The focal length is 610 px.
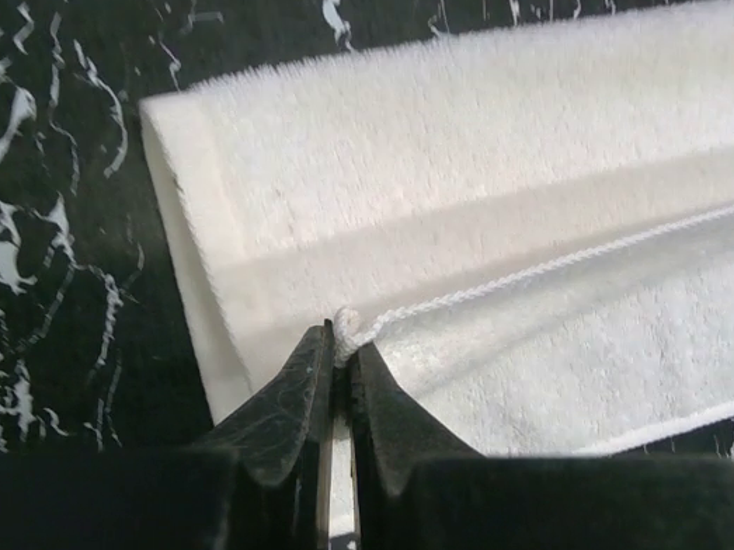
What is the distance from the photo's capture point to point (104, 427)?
18.1cm

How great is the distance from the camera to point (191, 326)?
7.44 inches

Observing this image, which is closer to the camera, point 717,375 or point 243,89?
point 243,89

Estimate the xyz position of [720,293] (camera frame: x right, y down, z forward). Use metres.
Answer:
(0.145, 0.008, 0.251)

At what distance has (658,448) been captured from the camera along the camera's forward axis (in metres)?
0.243

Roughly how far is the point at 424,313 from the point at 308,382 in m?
0.106

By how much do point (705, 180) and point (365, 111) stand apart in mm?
144

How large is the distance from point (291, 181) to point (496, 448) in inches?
4.74

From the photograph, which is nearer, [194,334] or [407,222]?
[194,334]

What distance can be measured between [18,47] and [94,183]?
0.146 feet

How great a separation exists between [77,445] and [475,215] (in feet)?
0.492

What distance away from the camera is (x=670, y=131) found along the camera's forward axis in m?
0.242

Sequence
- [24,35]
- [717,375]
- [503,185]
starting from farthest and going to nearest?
[717,375] > [503,185] > [24,35]

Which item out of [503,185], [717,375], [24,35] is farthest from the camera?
[717,375]

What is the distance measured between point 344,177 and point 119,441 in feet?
0.359

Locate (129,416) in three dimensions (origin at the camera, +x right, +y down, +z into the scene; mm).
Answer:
(-73, 43, 183)

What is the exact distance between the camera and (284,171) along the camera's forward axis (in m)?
0.197

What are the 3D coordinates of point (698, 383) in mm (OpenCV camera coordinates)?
(134, 44, 248)

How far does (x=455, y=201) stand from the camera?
0.709 ft

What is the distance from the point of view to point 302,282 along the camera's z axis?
0.655 feet

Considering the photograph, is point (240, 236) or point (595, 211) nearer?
point (240, 236)

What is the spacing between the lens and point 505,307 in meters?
0.223

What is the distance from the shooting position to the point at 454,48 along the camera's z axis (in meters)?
0.214
